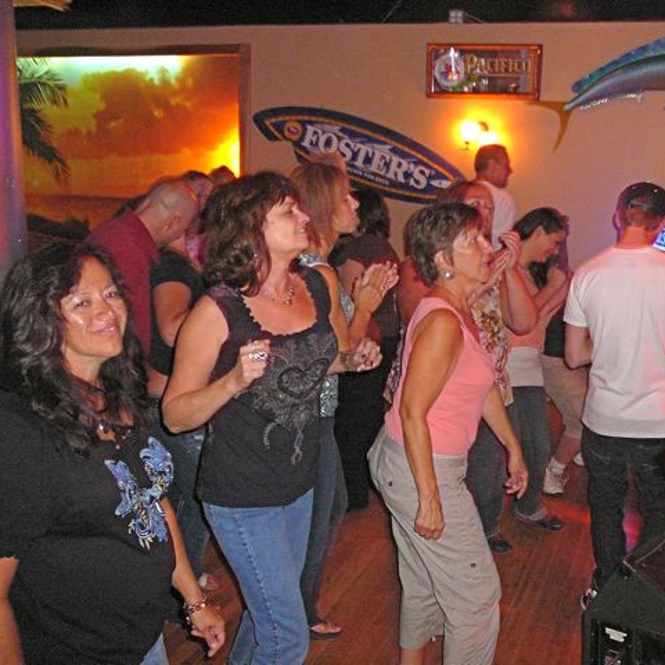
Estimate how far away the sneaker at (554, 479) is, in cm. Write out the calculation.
Opposite edges: (554, 463), (554, 496)
Actual size across the view ≈ 19.0 cm
Apparent size = 496 - 463 = 33 px
Focal length ≈ 900 px
Distance = focal length · actual size / apparent size = 900 · 19.0 / 33 = 518.2 cm
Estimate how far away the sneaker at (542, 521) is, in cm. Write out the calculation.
Opposite edges: (517, 513), (561, 529)
Actual size across the view ≈ 24.1 cm
Apparent size = √((561 - 517)² + (529 - 513)²) = 47 px
Distance = focal length · actual size / apparent size = 900 · 24.1 / 47 = 461.5 cm
